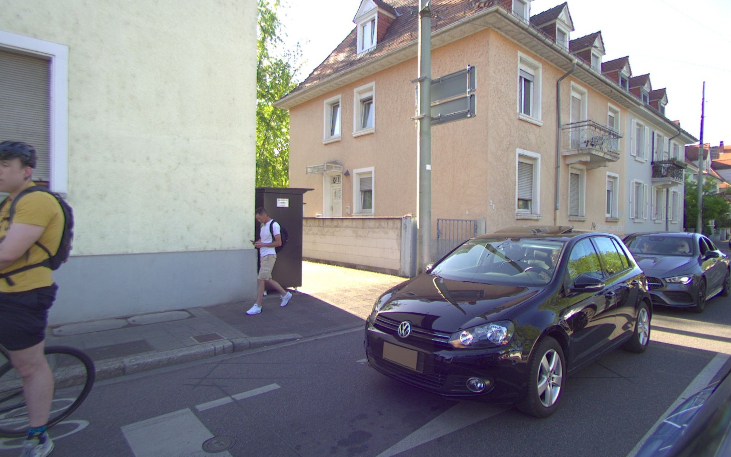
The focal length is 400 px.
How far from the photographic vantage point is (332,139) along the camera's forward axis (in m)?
17.9

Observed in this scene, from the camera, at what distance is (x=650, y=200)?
75.5ft

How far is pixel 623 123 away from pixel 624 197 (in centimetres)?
355

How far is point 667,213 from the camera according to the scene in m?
25.7

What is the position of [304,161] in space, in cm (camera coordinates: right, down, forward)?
(-308, -322, 1983)

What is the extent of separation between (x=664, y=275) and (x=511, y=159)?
6.56m

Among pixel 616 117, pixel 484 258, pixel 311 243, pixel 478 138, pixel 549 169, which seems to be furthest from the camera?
pixel 616 117

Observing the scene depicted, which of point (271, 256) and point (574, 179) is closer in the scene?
point (271, 256)

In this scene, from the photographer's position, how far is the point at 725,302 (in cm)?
812

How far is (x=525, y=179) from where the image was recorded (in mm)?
14065

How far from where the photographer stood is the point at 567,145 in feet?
52.0

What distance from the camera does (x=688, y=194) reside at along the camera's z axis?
1152 inches

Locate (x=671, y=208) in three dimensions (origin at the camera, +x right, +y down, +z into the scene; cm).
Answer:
(1959, -122, 2615)

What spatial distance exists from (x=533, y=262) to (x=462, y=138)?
773 cm

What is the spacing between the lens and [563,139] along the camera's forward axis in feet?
51.1

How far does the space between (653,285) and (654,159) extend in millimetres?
20686

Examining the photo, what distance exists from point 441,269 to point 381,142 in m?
11.5

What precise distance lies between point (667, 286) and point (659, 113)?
19981mm

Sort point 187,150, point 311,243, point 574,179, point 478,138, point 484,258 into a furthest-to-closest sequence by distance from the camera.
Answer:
point 574,179
point 311,243
point 478,138
point 187,150
point 484,258

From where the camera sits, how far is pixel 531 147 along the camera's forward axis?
13.9 metres

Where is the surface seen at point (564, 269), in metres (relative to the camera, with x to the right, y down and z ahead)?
(2.20, 0.44, 4.51)

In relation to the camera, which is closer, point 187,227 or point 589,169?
point 187,227
